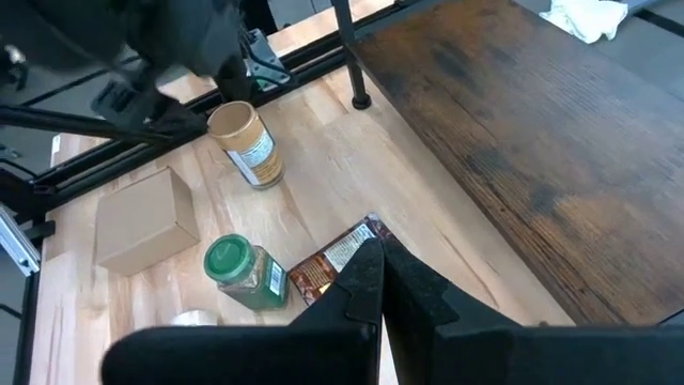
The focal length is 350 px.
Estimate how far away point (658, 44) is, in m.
1.547
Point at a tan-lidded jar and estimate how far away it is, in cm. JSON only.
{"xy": [238, 132], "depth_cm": 39.0}
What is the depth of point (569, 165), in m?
0.285
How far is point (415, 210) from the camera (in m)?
0.419
